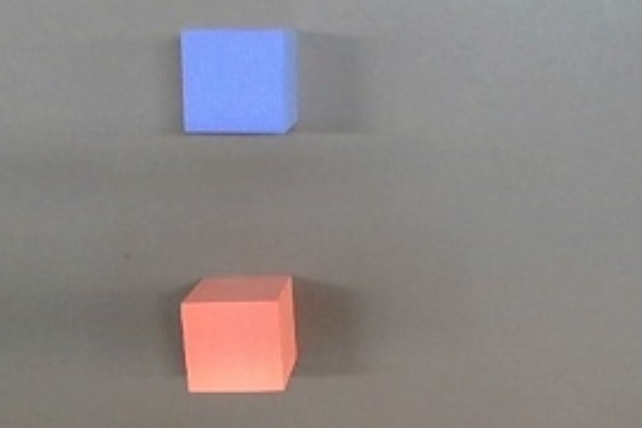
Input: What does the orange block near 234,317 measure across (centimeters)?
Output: Best guess: 7 centimeters.
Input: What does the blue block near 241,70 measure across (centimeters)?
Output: Best guess: 7 centimeters.
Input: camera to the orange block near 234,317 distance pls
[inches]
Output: 23 inches or so.
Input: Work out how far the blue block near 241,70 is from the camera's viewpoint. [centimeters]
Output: Roughly 54 centimeters from the viewpoint.
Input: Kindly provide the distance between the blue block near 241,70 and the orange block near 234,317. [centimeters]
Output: Looks like 15 centimeters.
